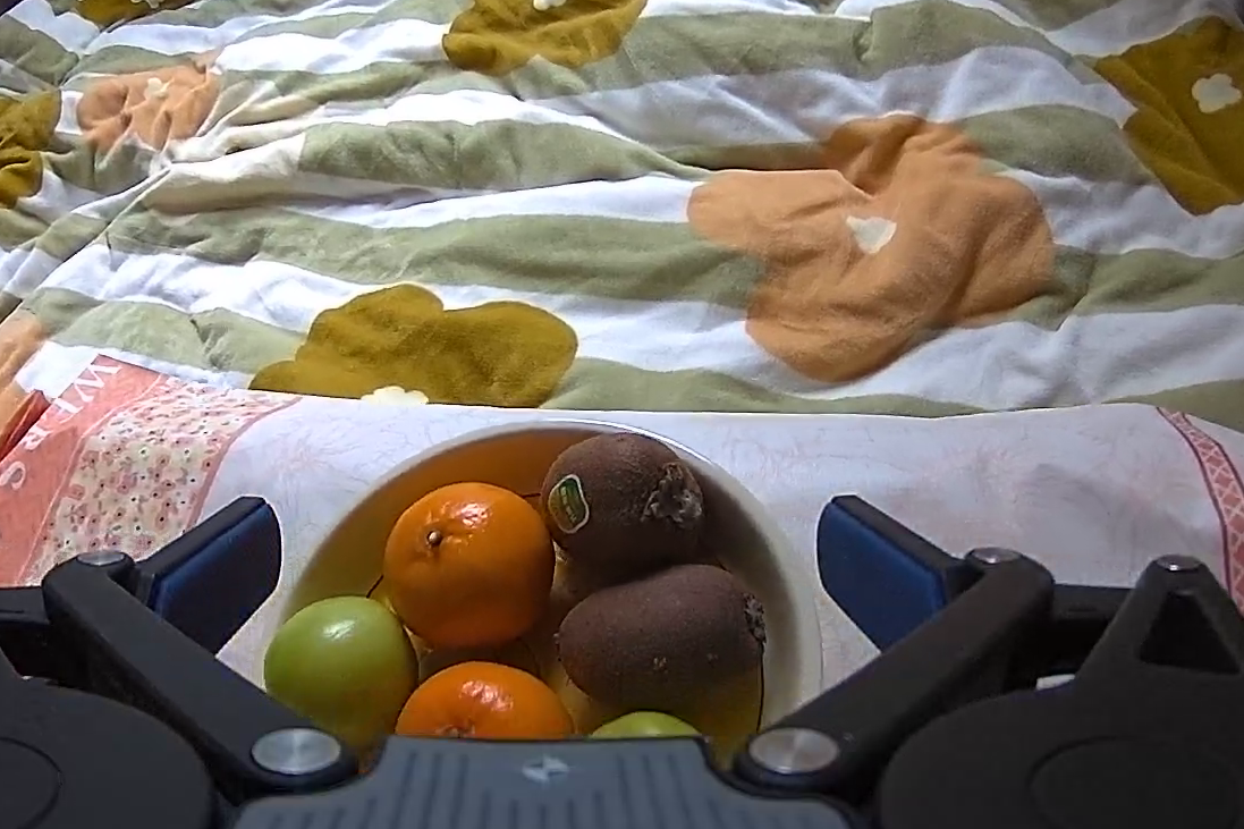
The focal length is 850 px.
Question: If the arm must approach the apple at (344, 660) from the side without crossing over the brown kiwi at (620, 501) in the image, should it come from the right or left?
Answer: left

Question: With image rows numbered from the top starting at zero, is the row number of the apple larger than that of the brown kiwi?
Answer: yes

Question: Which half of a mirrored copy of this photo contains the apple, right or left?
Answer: right

